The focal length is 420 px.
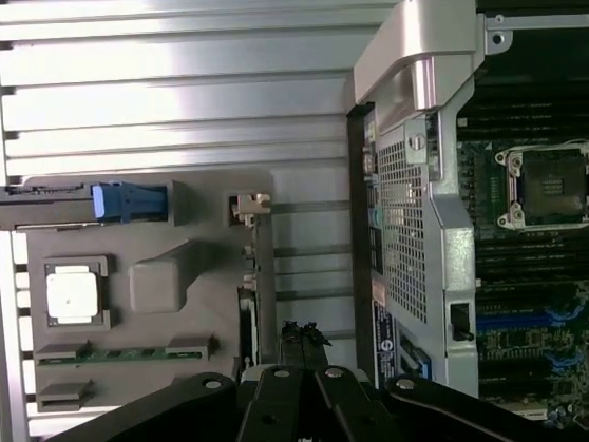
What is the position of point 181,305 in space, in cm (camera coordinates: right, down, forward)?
(-6.4, 4.8, 23.4)

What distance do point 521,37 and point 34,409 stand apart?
18.80 inches

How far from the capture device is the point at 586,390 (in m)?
0.383

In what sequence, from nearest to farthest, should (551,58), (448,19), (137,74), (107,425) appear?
(107,425) < (448,19) < (551,58) < (137,74)

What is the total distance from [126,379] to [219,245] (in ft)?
0.484

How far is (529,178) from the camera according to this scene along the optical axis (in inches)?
14.53

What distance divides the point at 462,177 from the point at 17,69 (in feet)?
1.339

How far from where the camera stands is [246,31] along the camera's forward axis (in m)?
0.369

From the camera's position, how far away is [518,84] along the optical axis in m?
0.362

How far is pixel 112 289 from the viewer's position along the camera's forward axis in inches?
14.44

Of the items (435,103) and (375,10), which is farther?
(375,10)

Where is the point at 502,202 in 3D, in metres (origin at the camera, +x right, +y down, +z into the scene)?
(0.183, -0.017, 0.370)

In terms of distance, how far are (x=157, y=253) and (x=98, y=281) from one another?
0.054 m

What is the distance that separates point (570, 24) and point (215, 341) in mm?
340

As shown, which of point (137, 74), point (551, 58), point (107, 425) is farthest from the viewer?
point (137, 74)

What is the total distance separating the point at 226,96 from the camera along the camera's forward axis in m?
0.371

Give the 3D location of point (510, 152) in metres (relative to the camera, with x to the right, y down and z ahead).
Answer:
(0.188, -0.060, 0.366)

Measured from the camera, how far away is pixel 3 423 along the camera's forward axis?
1.217ft

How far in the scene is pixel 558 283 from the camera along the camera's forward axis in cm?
37.5

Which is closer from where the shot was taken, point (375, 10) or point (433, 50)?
point (433, 50)

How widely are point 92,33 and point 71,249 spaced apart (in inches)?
7.67

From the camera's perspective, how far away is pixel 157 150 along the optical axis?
1.212ft

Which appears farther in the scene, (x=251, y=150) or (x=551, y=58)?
(x=251, y=150)
